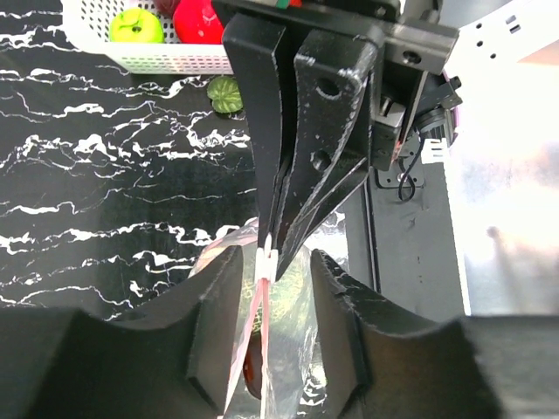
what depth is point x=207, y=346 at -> approximately 9.0 centimeters
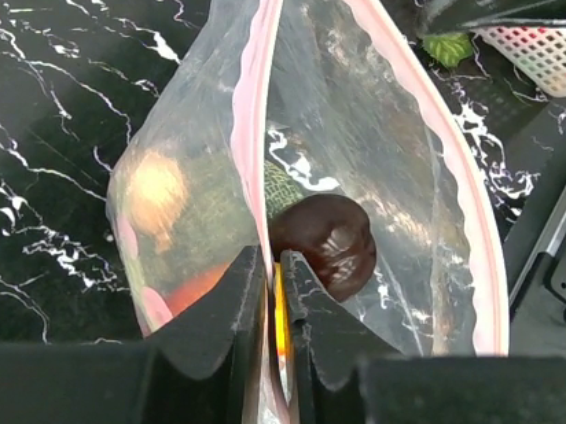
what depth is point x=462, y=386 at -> approximately 3.4 centimeters
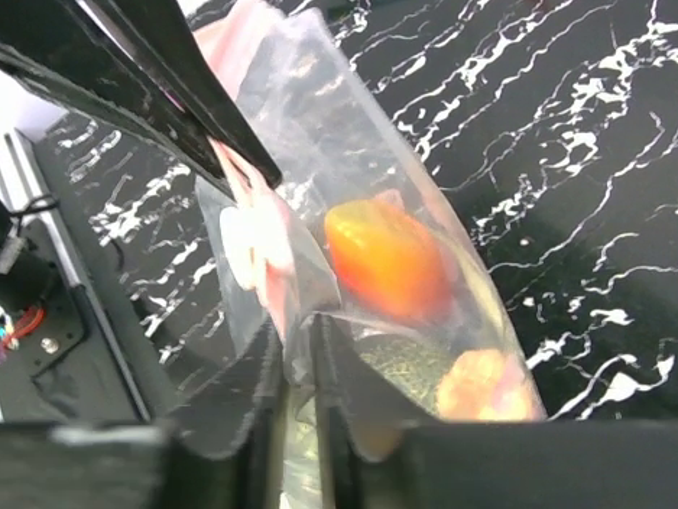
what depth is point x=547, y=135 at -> approximately 47.2 centimeters
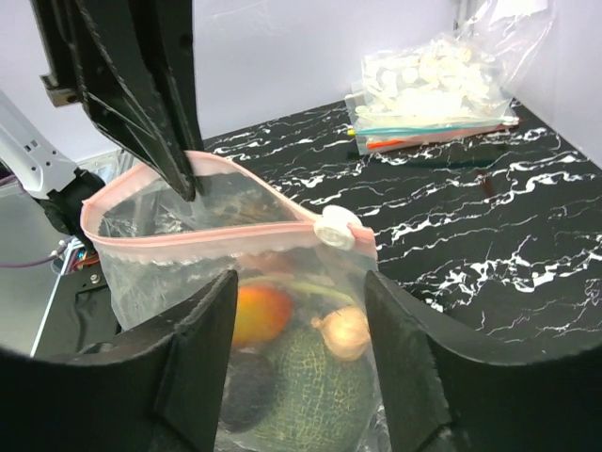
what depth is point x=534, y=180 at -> approximately 54.8 centimeters
